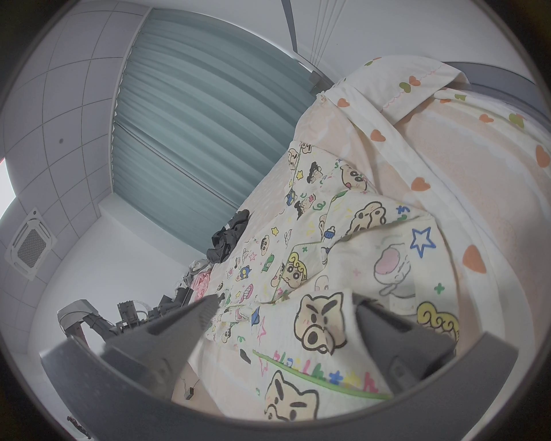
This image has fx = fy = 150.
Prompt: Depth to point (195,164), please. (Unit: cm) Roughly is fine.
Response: Approx. 164 cm.

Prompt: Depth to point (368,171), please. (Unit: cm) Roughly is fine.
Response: Approx. 17 cm.

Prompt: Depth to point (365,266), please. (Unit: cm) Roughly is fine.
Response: Approx. 12 cm.

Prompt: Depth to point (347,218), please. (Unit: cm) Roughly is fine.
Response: Approx. 16 cm.

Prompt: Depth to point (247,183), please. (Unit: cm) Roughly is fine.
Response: Approx. 173 cm.

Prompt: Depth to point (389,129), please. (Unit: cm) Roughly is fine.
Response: Approx. 16 cm.

